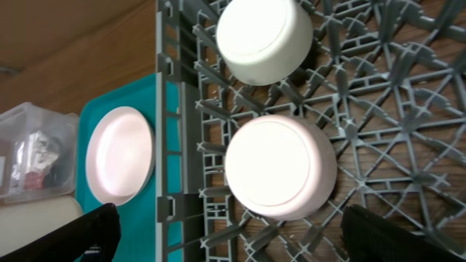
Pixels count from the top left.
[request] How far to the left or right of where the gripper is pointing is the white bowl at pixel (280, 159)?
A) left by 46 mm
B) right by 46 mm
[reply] B
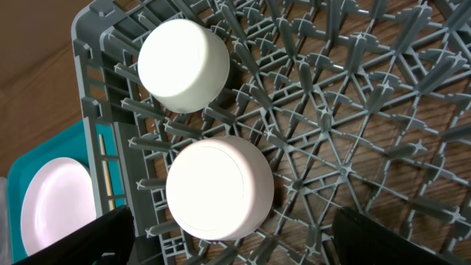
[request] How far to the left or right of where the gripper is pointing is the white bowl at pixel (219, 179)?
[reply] Left by 14 mm
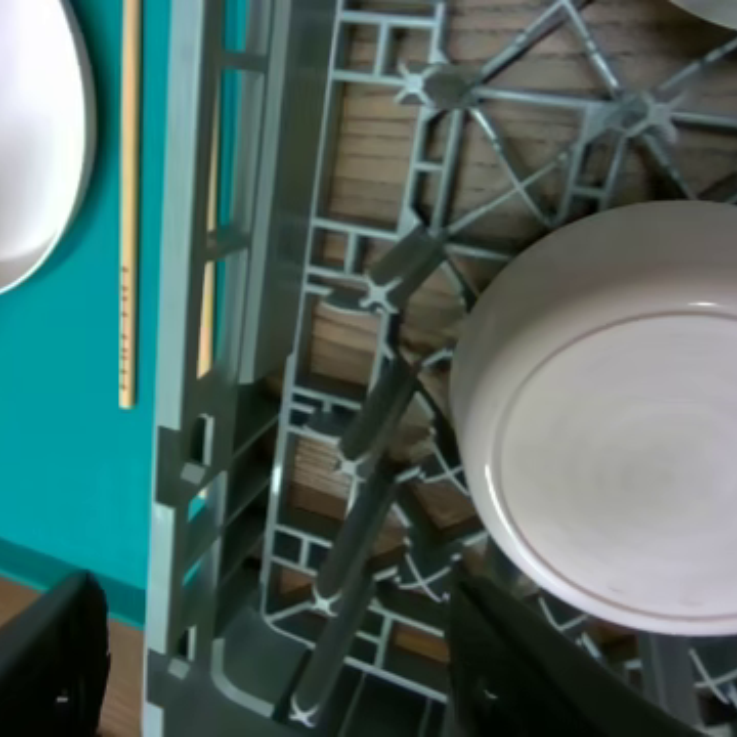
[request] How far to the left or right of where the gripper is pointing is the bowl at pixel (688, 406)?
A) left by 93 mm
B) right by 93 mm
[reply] B
